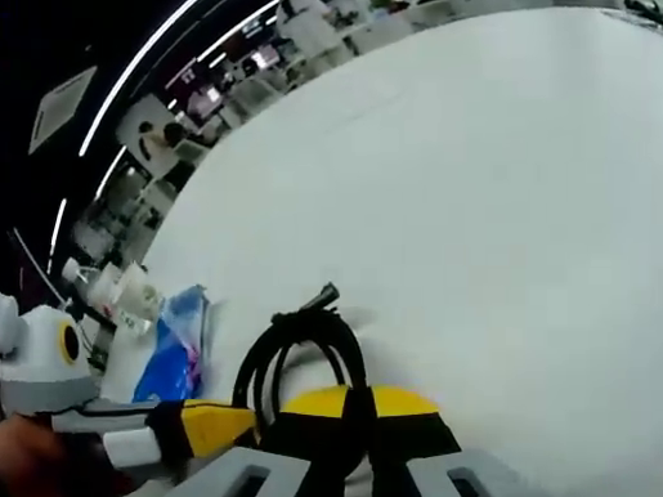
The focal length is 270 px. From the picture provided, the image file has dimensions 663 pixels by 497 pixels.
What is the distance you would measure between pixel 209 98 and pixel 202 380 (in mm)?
3664

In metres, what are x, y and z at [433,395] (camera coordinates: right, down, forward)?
(0.050, 0.074, 0.116)

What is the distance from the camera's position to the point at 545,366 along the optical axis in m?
0.091

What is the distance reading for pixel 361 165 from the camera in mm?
285

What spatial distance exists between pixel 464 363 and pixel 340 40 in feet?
9.245

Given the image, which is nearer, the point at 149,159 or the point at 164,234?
the point at 164,234

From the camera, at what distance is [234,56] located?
251.5cm

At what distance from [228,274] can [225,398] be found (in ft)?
0.483

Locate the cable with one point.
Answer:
(301, 336)

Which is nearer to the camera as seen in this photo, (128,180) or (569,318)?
(569,318)

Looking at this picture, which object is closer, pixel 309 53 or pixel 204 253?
pixel 204 253

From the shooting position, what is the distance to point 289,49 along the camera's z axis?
253.9 cm

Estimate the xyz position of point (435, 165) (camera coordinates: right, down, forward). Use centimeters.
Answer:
(9.0, -7.4, 21.9)

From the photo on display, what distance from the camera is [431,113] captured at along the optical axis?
0.917 feet

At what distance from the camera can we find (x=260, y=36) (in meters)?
2.382

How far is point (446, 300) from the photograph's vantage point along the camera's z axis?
0.474 ft

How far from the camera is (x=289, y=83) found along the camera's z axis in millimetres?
2490

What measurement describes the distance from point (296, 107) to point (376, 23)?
2.691 m
